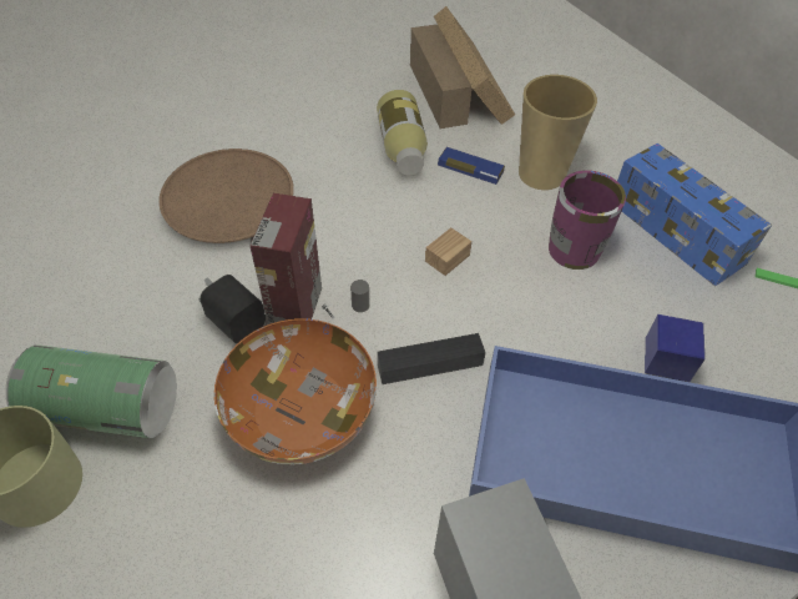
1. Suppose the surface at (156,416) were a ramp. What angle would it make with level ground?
90°
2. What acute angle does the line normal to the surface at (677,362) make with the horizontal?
0°
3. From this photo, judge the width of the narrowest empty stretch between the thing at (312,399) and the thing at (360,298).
52 mm
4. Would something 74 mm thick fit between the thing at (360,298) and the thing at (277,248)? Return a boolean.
False
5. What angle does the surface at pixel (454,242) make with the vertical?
90°
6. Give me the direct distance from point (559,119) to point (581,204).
91 mm
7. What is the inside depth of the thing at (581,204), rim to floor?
80 mm
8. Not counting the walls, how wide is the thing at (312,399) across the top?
135 mm
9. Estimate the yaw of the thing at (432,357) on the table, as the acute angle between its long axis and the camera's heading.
76°
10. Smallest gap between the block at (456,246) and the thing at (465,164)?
105 mm
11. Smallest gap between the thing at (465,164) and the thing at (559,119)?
16 mm
